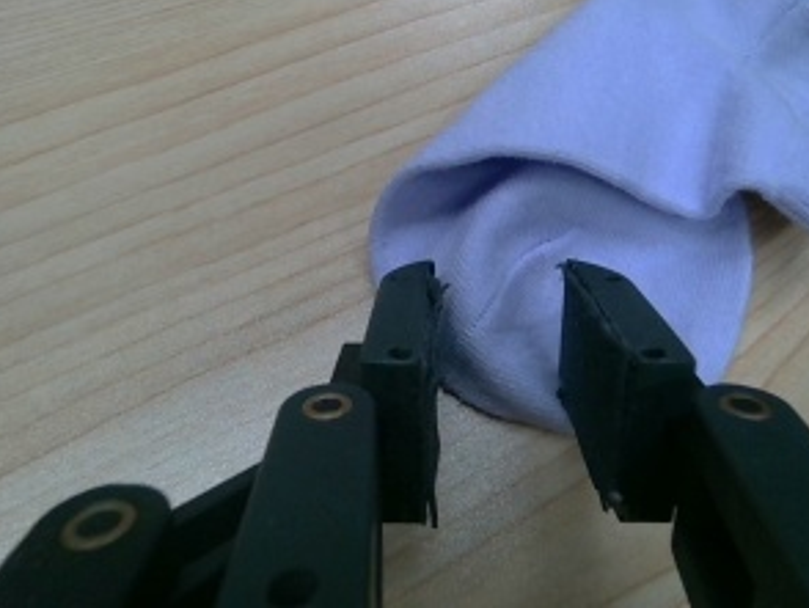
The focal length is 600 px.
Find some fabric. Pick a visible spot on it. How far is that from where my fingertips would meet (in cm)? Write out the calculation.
Where the fingertips would meet: at (488, 317), depth ≈ 11.4 cm
Fabric: at (686, 100), depth ≈ 12.6 cm
Ahead = object depth − fingertip depth = 12.6 − 11.4 = 1.2 cm
Right of the fingertips ≈ 4.3 cm
Down from the fingertips ≈ -4.5 cm
Straight-line distance = √(ahead² + right² + down²) = √(1.2² + 4.3² + (-4.5)²) = 6.3 cm
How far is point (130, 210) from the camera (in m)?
0.123
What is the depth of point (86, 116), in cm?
13.3
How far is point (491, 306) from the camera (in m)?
0.092
